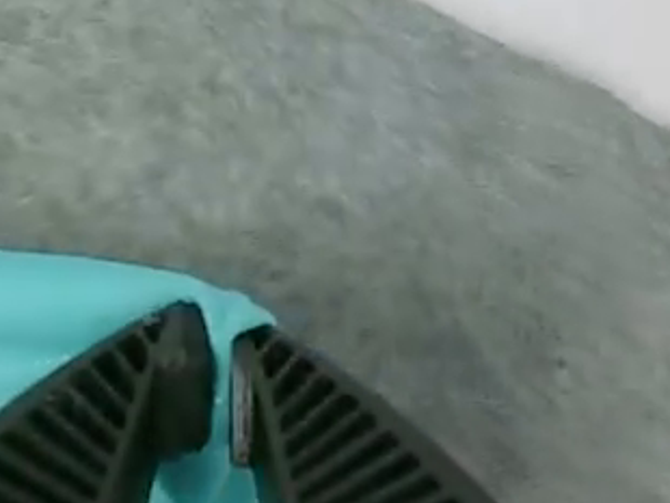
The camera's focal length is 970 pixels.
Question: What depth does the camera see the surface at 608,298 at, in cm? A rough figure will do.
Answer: Its depth is about 35cm.

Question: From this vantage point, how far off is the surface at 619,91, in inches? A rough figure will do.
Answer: The surface at 619,91 sits about 15in away.

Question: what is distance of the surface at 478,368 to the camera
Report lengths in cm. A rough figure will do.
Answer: It's about 32cm away.

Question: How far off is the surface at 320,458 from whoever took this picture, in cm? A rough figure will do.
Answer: The depth is 11cm.

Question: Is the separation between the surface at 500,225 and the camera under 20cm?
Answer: No

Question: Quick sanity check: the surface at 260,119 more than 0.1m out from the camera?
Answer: Yes

